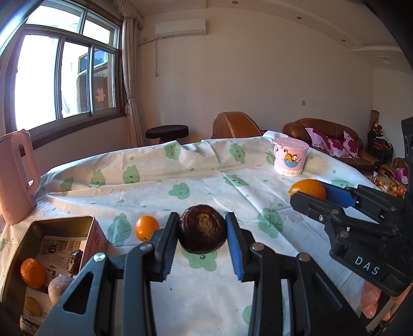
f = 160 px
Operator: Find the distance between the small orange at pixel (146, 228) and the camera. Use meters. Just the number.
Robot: 0.193
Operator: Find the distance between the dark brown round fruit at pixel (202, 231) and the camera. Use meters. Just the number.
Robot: 0.102
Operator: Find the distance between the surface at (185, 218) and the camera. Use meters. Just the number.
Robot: 0.105
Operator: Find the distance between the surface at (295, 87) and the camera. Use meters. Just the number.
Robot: 2.017
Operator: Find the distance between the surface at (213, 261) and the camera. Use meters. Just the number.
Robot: 0.174
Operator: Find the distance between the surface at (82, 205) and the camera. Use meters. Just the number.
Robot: 0.251
